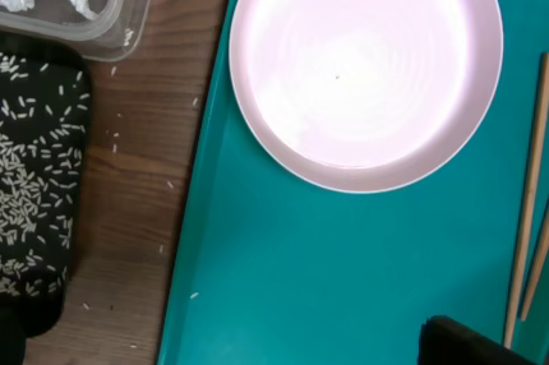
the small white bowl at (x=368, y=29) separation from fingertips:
10 inches
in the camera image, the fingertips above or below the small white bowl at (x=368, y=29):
below
